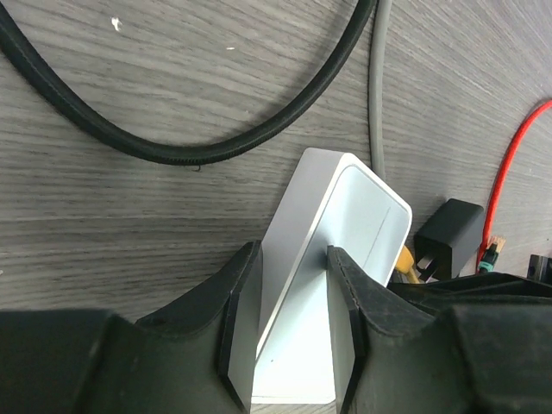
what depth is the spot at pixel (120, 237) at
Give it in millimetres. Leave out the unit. 117
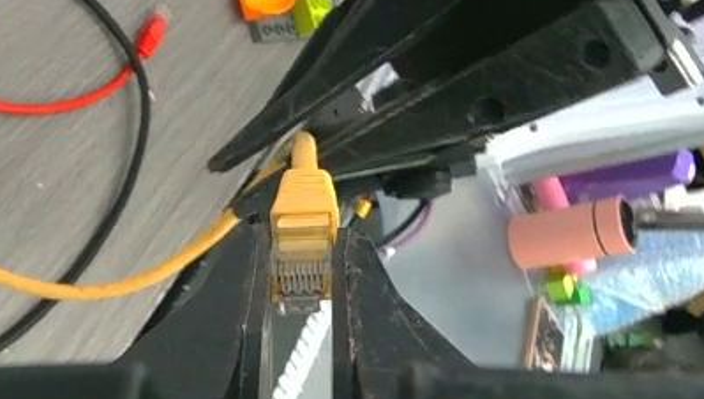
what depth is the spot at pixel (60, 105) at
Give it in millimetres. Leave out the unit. 440
